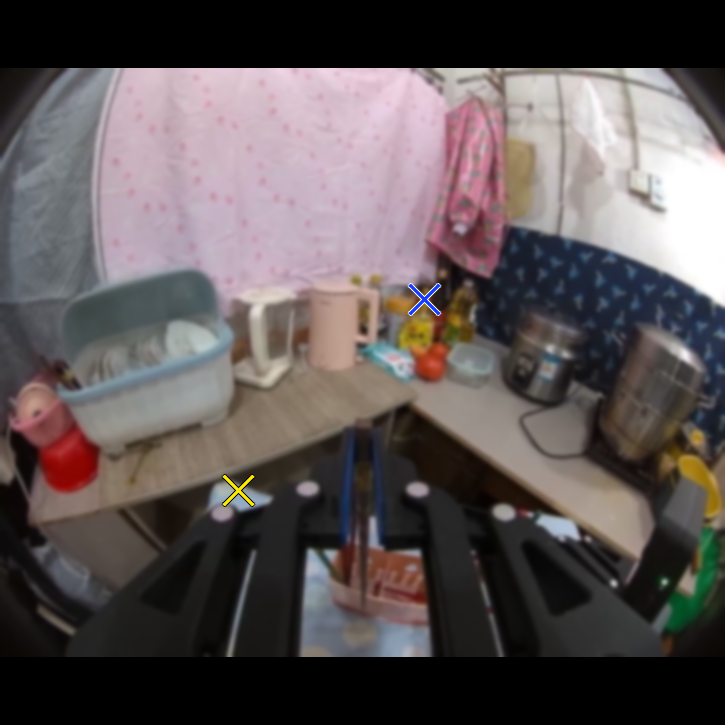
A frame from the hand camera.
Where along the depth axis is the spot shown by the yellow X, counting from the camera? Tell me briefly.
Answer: The spot shown by the yellow X sits about 44.7 centimeters away.
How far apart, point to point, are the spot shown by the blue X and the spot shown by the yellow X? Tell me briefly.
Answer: The distance is about 77.4 centimeters.
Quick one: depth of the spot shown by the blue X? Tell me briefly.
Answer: 90.0 centimeters or so.
